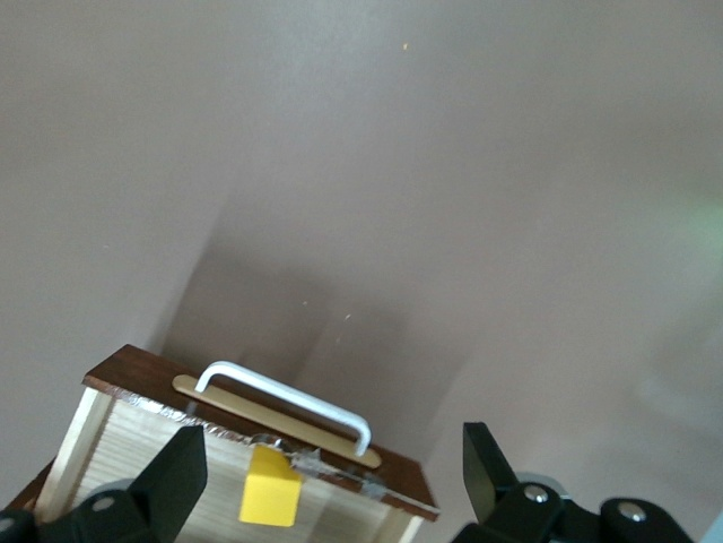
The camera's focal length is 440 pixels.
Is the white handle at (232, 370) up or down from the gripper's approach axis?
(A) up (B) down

(B) down

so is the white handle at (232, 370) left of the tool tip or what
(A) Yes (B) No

(A) Yes

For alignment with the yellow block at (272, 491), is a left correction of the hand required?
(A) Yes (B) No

(A) Yes

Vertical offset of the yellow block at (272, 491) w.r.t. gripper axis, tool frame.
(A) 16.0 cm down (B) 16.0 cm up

(A) 16.0 cm down

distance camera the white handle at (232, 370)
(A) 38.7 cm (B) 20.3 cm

(A) 38.7 cm

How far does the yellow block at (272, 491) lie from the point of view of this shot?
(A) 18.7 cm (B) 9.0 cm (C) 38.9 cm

(C) 38.9 cm

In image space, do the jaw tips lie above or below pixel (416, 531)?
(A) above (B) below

(A) above

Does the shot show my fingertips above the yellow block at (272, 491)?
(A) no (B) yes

(B) yes

